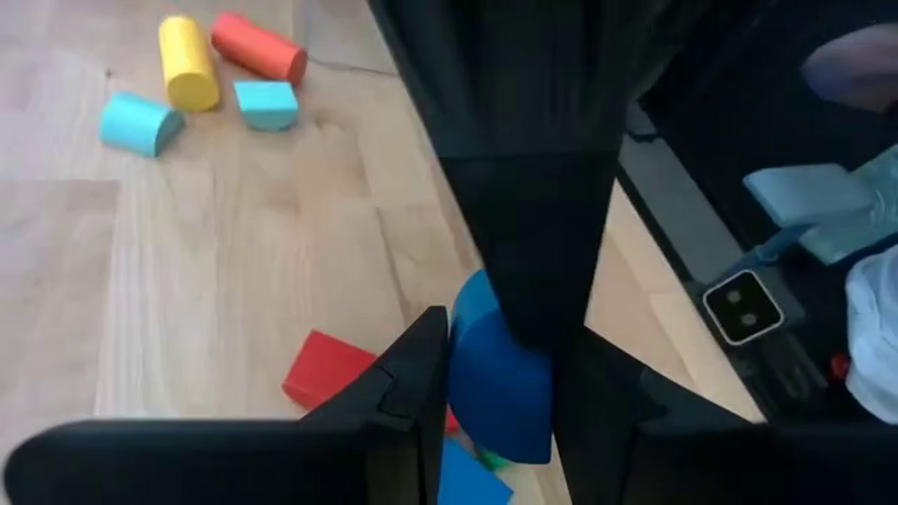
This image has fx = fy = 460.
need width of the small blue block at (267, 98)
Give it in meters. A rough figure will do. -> 0.04 meters
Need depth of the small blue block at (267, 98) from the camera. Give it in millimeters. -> 295 millimeters
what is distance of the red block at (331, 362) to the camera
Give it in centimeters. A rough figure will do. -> 21 centimeters
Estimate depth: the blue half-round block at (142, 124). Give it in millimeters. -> 254 millimeters
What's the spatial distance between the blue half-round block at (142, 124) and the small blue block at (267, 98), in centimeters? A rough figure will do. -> 7 centimeters
